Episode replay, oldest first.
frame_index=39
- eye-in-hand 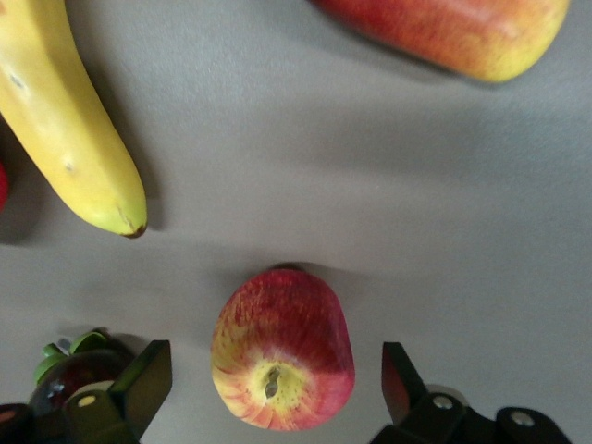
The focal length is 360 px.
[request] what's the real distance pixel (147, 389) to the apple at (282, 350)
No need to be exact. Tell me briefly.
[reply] roughly 5cm
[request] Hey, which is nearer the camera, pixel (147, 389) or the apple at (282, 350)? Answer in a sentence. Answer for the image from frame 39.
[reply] It's pixel (147, 389).
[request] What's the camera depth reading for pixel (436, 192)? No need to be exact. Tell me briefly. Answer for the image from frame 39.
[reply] Depth: 19cm.
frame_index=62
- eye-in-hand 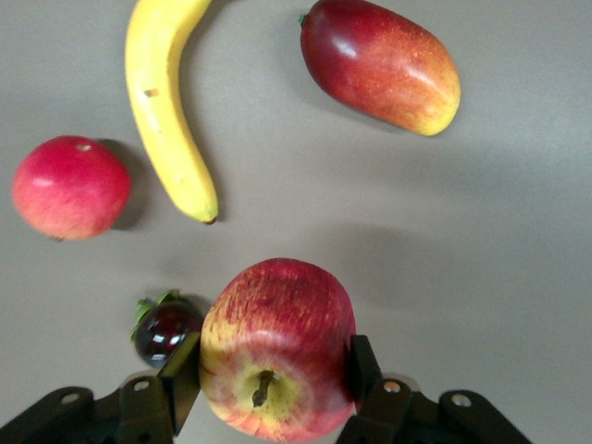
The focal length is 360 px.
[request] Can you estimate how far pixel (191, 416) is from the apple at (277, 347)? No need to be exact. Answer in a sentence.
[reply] The distance is about 32cm.
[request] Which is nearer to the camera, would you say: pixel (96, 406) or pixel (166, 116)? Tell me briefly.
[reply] Looks like pixel (96, 406).
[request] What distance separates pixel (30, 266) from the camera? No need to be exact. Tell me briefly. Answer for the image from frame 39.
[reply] Roughly 22cm.
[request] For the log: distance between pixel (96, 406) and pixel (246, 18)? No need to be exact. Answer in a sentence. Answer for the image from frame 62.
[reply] That's roughly 27cm.
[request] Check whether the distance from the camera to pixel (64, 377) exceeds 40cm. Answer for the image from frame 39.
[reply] no
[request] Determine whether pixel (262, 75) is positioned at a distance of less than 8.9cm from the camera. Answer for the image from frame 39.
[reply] no
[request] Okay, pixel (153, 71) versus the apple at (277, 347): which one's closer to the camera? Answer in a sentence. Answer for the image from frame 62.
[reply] That's the apple at (277, 347).
